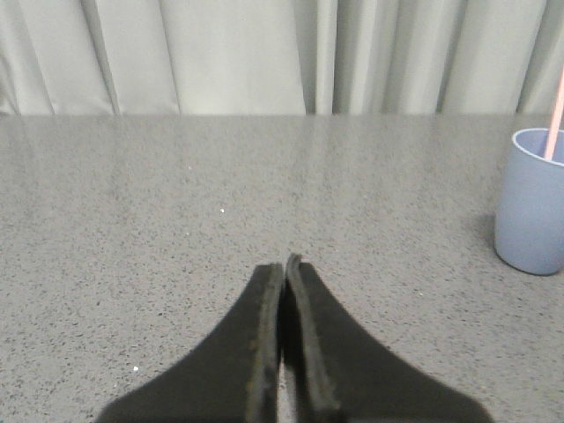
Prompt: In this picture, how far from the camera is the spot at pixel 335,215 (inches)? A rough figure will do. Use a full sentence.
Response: The range from the camera to the spot at pixel 335,215 is 17 inches.

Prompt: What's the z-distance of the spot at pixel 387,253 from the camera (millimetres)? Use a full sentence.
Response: The z-distance from the camera to the spot at pixel 387,253 is 380 millimetres.

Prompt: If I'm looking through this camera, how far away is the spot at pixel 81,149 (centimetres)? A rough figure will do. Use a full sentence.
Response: The camera sees the spot at pixel 81,149 at a depth of 54 centimetres.

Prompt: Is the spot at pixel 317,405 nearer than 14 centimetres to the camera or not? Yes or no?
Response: yes

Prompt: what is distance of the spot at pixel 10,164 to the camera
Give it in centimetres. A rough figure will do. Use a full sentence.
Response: From where the picture was taken, the spot at pixel 10,164 is about 50 centimetres away.

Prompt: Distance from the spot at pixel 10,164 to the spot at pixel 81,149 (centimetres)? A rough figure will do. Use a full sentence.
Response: The Euclidean distance from the spot at pixel 81,149 to the spot at pixel 10,164 measures 8 centimetres.

